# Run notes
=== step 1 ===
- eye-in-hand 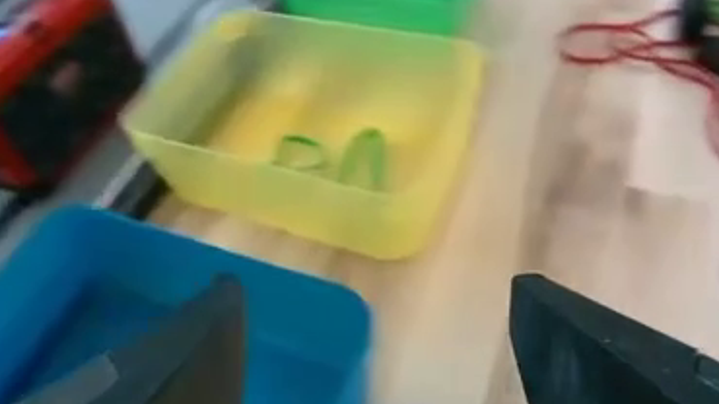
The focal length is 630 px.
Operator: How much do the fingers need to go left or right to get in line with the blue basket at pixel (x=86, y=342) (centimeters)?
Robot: left by 14.1
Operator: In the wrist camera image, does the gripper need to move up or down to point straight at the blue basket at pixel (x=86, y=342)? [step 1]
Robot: down
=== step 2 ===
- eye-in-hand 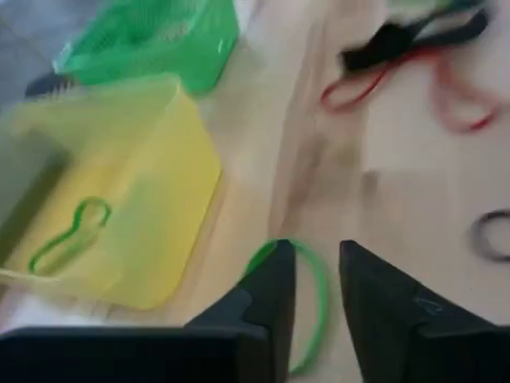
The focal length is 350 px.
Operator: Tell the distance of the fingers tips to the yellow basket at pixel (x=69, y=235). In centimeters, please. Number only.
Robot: 22.1
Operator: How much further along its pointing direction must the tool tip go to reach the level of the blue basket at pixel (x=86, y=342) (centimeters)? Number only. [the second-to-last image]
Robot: 19.8
